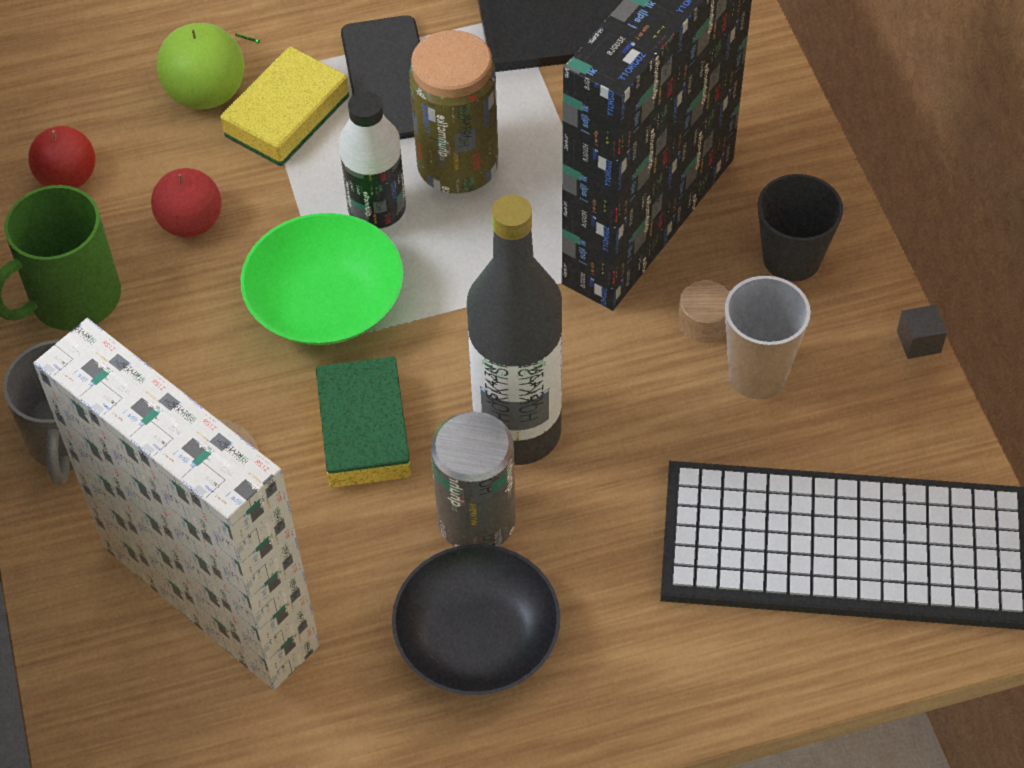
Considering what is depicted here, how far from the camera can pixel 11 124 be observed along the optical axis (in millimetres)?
1942

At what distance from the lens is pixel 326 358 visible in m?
1.781

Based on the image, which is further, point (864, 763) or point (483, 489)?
point (864, 763)

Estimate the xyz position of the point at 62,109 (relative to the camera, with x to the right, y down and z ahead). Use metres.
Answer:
(-0.440, -0.269, 1.952)

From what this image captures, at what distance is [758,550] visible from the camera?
1.648 meters

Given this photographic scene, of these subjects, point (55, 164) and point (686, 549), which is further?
point (55, 164)

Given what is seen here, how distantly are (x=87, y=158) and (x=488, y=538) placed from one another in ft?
1.809

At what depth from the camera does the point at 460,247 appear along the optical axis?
72.73 inches

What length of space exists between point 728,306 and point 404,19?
0.523 meters

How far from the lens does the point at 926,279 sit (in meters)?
2.144

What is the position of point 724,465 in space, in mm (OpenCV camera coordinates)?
(181, 69, 1695)

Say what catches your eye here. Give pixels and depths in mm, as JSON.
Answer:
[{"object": "block", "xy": [921, 331], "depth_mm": 1748}, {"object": "bowl", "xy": [321, 278], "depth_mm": 1825}]

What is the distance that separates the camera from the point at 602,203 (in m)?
1.689

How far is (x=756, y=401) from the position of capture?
1.748m

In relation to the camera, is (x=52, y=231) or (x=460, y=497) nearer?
(x=460, y=497)

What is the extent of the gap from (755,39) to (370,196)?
1.474 feet

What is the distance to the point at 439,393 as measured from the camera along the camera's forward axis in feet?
5.768

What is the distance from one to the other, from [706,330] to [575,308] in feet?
0.405
